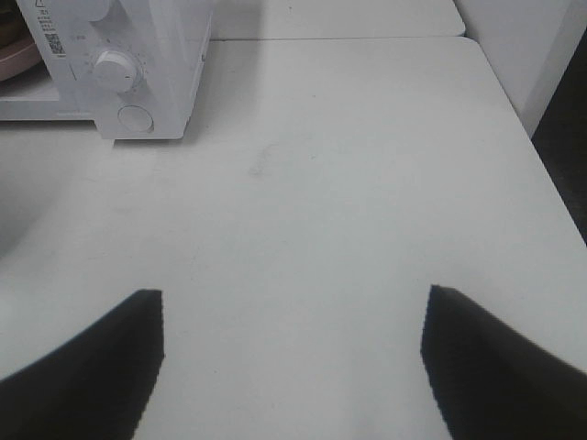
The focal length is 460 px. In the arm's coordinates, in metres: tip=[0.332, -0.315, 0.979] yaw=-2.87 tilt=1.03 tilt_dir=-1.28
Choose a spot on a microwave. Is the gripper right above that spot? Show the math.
Microwave: pixel (157, 47)
Where the gripper would land: below the picture
Error right in the picture ≈ -0.126 m
Error up in the picture ≈ 0.335 m
Picture right, in the arm's axes = (cos(yaw), sin(yaw)) = (cos(-2.87), sin(-2.87)) = (-0.963, -0.268)
Picture up, in the arm's axes = (-sin(yaw), cos(yaw)) = (0.268, -0.963)
Move = error right * picture right + error up * picture up = -0.126 * (-0.963, -0.268) + 0.335 * (0.268, -0.963) = (0.211, -0.289) m
New position = tip + move = (0.332, -0.315) + (0.211, -0.289) = (0.543, -0.604) m
Length of the move = sqrt(0.211^2 + (-0.289)^2) = 0.358 m
Lined up (within 0.02 m)? 0.358 >= 0.02, so no
